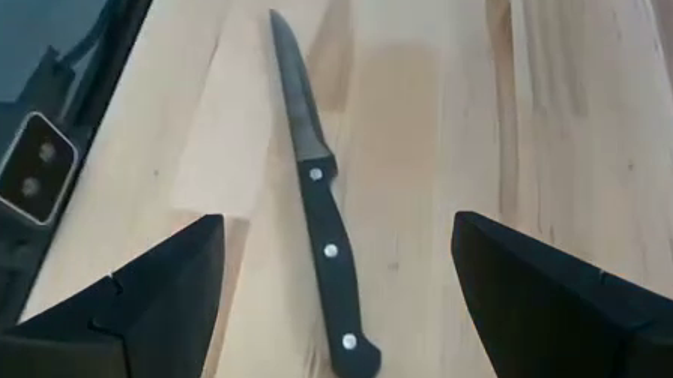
In the gripper's forward direction, the gap from the tips to the knife @ x=356, y=356 measures 6.2 centimetres.
To aim the arm at the knife @ x=356, y=356, jog it 1.2 centimetres right and 9.6 centimetres down.
